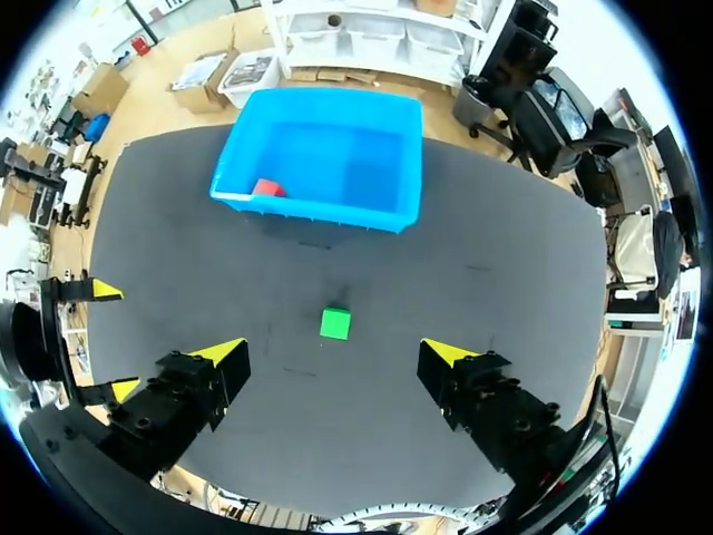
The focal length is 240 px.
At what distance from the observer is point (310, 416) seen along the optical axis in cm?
25.9

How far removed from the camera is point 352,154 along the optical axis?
0.965 feet

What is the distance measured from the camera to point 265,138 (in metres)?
0.301

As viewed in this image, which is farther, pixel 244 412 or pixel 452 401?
pixel 244 412

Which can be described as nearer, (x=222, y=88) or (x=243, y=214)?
(x=243, y=214)

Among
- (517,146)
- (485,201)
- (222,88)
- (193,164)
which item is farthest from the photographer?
(222,88)

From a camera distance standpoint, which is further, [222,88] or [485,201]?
[222,88]

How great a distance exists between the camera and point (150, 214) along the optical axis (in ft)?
0.983

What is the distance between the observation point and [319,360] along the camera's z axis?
0.878 ft

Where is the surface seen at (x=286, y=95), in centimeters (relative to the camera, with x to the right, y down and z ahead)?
(-7.4, -21.6, 24.7)

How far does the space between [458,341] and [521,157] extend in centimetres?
120.9

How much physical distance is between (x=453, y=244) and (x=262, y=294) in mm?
249

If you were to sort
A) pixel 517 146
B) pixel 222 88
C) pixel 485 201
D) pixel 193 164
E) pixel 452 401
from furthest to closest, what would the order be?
1. pixel 222 88
2. pixel 517 146
3. pixel 193 164
4. pixel 485 201
5. pixel 452 401

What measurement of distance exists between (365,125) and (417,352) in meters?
0.311

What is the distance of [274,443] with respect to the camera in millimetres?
254

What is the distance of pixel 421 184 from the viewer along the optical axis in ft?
0.946

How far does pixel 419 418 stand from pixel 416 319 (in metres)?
0.143

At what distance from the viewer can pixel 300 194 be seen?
0.291 metres

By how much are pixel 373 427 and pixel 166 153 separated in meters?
0.566

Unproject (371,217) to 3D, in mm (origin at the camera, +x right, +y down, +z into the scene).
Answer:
(26, -39, 216)

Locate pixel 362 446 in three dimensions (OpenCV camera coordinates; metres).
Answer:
(0.027, 0.257, 0.250)

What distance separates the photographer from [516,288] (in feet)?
0.874

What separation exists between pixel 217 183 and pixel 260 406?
11.38 inches
